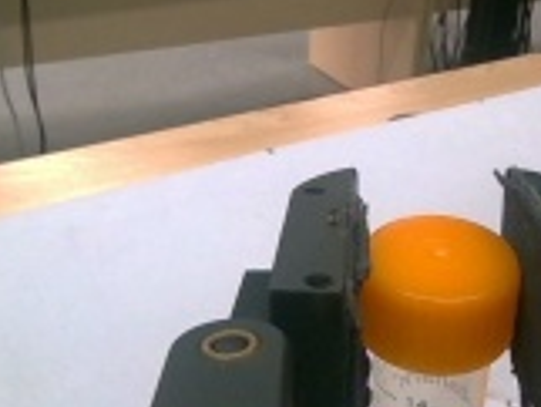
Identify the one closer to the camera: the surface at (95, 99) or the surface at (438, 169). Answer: The surface at (438, 169) is in front.
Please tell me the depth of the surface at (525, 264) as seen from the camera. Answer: Looks like 9 centimetres.
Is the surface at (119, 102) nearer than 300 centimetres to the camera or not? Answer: yes
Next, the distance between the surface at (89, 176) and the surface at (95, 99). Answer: Roughly 184 centimetres in a straight line.
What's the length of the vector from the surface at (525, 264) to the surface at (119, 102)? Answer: About 224 centimetres, straight-line.
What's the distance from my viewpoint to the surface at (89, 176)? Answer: That's 51 centimetres.
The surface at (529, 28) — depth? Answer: 164 centimetres from the camera.
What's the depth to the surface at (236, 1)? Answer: It's roughly 173 centimetres from the lens.
